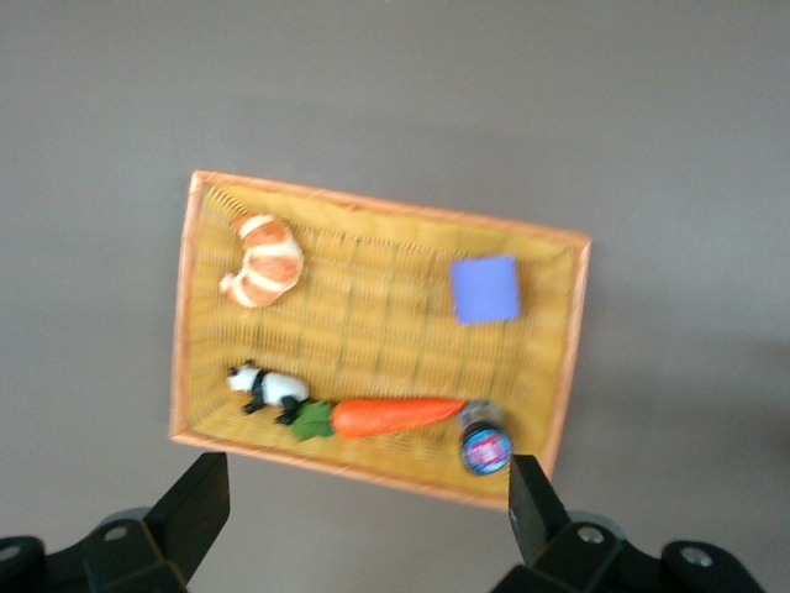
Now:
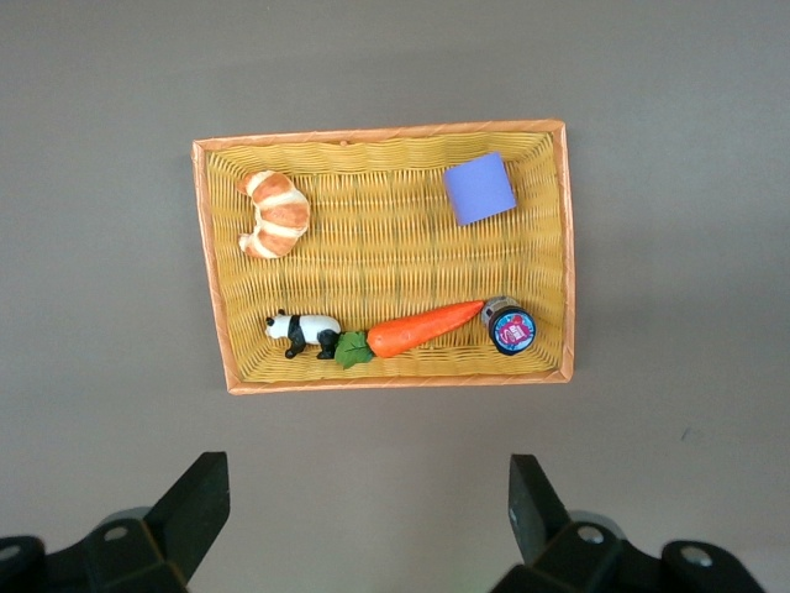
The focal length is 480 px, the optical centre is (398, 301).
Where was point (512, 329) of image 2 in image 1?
[485, 448]
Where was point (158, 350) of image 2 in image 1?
[113, 370]
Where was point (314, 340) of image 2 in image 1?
[276, 401]
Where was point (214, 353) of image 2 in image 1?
[170, 387]
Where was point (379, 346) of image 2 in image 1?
[343, 425]
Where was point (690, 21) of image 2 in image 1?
[746, 159]
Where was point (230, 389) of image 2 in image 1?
[173, 436]
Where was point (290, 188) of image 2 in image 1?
[286, 240]
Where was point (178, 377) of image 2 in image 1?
[127, 403]
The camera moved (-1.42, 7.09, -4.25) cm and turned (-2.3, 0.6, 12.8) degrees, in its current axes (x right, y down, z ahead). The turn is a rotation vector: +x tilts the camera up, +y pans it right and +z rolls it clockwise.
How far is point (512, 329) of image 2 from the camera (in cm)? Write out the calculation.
Match in image 1: (485, 448)
Lens distortion: small
With the camera's turn undone = (485, 448) rotated by (2.3, -0.6, -12.8) degrees = (507, 405)
Shift in y = 405 - 329 = 76 px
Pixels from centre = 405 - 301 = 104 px
Depth = (focal length * move down - pixels from centre * move ahead) / shift = (480 * 7.09 - 104 * (-4.25)) / 76 = (3403.2 - (-442)) / 76 = 3845.2 / 76 = 50.6 cm
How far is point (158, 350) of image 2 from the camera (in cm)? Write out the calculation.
Match in image 1: (113, 370)
Lens distortion: small
With the camera's turn undone = (113, 370) rotated by (2.3, -0.6, -12.8) degrees = (129, 413)
Shift in y = 413 - 350 = 63 px
Pixels from centre = 413 - 301 = 112 px
Depth = (focal length * move down - pixels from centre * move ahead) / shift = (480 * 7.09 - 112 * (-4.25)) / 63 = (3403.2 - (-476)) / 63 = 3879.2 / 63 = 61.6 cm
